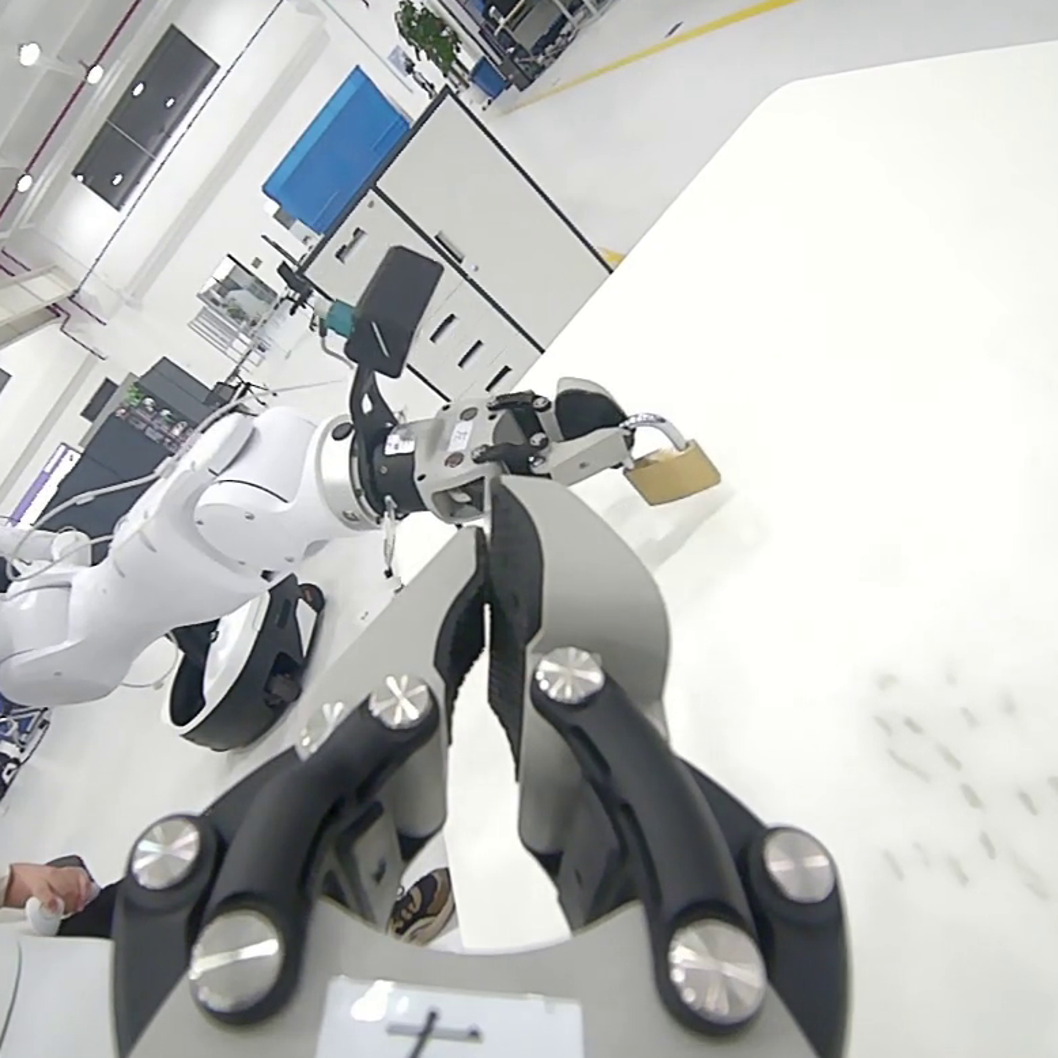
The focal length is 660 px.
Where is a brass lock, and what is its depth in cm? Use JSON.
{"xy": [665, 478], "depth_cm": 36.1}
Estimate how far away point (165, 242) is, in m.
5.536
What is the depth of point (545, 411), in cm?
37.0
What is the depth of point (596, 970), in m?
0.059
